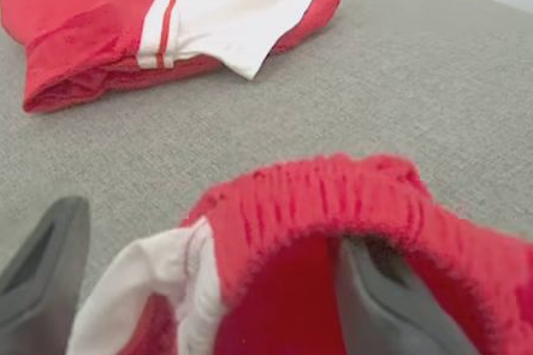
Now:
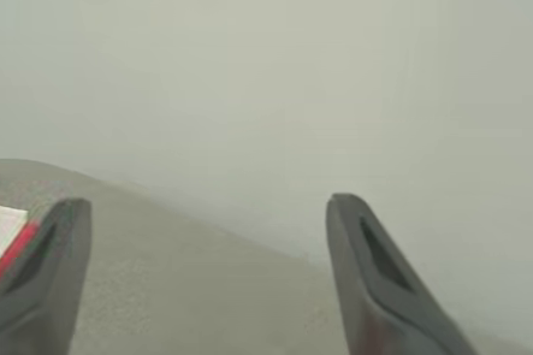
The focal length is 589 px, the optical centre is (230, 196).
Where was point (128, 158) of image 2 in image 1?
out of view
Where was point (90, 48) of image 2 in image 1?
out of view
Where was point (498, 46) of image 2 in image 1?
out of view
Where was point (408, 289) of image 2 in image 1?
on the gripper
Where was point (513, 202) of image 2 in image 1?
out of view
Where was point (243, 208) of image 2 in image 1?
out of view
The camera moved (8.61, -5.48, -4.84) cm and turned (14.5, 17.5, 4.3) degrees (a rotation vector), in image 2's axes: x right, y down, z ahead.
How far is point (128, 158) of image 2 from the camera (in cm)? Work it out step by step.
In image 1: out of view, so can't triangulate
Depth: about 74.8 cm
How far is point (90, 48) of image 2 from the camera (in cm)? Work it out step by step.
In image 1: out of view, so can't triangulate
Depth: about 73.3 cm
